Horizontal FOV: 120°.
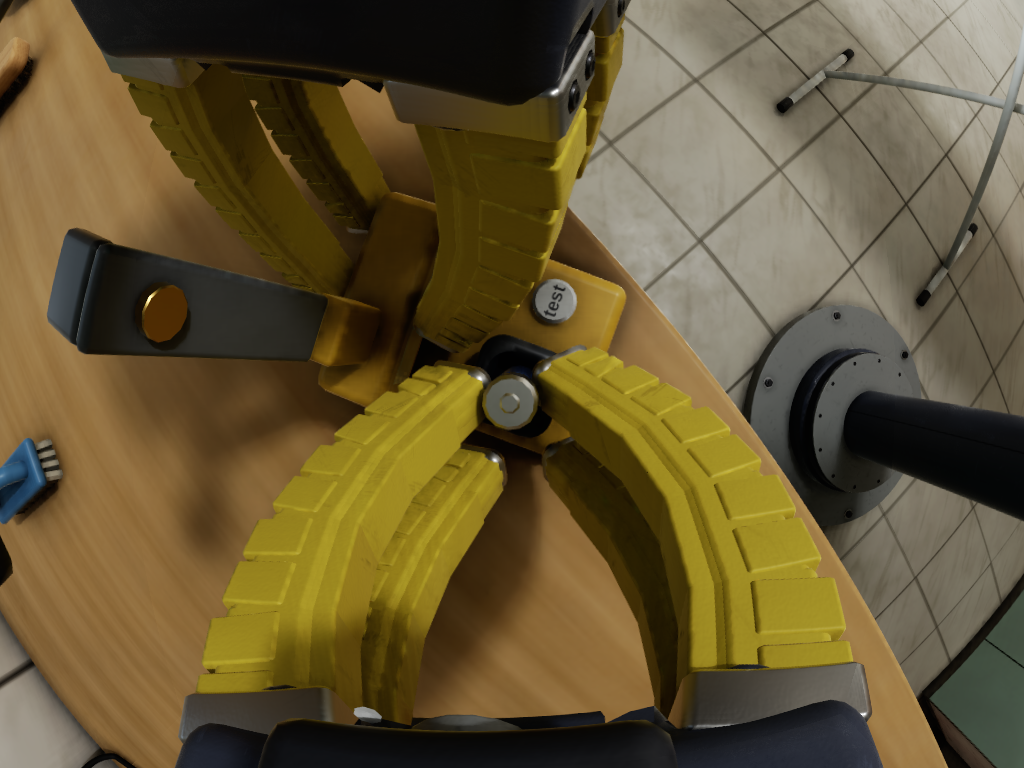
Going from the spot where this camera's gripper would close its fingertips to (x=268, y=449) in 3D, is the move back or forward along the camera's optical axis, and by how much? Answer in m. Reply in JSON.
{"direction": "forward", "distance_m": 0.061}

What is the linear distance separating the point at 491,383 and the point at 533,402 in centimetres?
1.2

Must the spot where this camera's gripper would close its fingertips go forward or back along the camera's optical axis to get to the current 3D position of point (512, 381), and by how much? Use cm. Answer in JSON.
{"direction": "back", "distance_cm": 2.4}

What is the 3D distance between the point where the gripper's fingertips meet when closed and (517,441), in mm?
35

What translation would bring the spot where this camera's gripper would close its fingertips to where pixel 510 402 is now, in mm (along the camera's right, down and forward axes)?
(-2, -8, -25)

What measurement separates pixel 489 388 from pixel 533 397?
11mm

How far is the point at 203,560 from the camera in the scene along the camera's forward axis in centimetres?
21.6

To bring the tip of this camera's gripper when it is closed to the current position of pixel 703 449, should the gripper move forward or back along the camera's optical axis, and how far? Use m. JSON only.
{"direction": "back", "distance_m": 0.057}

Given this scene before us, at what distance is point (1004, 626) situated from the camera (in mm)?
900

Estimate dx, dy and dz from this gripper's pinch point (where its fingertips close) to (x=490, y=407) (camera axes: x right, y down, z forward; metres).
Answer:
(-0.007, -0.006, -0.023)

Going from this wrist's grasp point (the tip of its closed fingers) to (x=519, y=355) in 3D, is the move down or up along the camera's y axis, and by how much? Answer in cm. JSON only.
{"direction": "up", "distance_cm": 2.1}

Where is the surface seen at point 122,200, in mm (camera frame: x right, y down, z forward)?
(-224, -106, 204)

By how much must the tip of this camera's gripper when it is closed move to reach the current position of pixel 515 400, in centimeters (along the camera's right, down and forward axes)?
(-0.1, -0.8, -2.5)

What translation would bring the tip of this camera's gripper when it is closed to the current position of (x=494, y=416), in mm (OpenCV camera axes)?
(-6, -4, -23)

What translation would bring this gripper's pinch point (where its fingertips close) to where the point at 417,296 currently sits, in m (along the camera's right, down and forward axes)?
(-0.032, -0.040, 0.004)

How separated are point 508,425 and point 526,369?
38 millimetres

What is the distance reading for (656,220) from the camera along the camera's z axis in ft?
3.33

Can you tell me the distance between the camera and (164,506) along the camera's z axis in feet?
0.71

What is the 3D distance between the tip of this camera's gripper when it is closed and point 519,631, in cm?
11.9

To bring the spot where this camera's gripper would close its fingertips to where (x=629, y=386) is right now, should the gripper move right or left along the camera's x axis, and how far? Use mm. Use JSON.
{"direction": "right", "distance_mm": 26}
